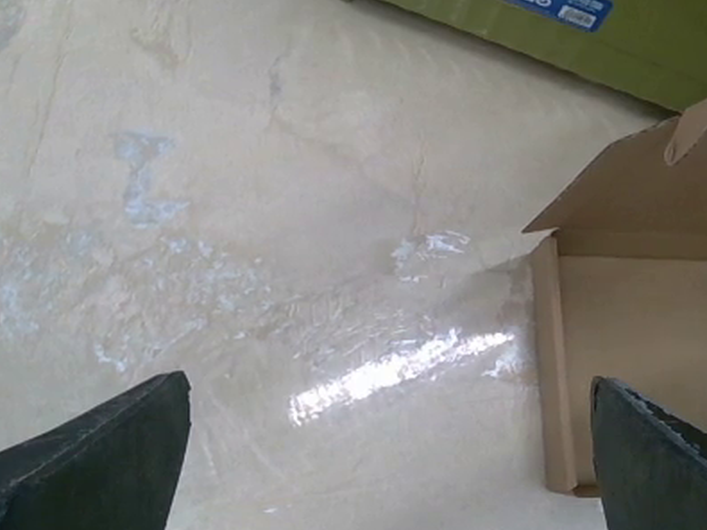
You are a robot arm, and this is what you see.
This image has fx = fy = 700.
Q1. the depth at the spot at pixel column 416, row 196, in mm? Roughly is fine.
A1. around 395 millimeters

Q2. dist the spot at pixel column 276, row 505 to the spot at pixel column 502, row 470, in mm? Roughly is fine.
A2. around 115 millimeters

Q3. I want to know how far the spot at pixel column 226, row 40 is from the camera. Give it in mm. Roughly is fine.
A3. around 414 millimeters

